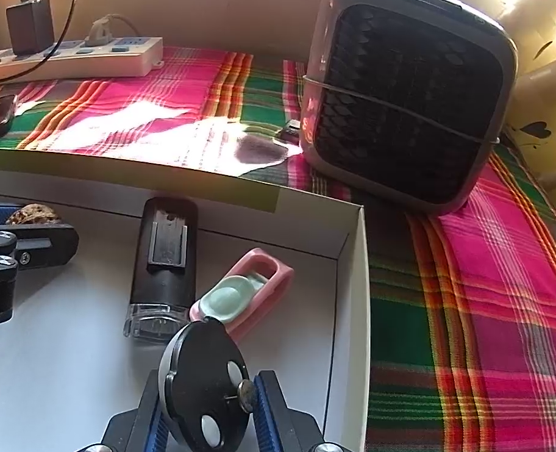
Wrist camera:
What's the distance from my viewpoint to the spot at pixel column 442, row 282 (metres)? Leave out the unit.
0.191

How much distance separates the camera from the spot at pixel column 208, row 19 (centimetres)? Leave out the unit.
43.7

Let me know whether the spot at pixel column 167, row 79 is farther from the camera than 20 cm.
yes

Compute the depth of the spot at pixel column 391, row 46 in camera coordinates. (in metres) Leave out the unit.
0.174

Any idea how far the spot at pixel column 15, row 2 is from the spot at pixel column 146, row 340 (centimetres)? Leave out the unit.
58.6

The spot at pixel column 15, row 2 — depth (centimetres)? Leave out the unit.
39.7

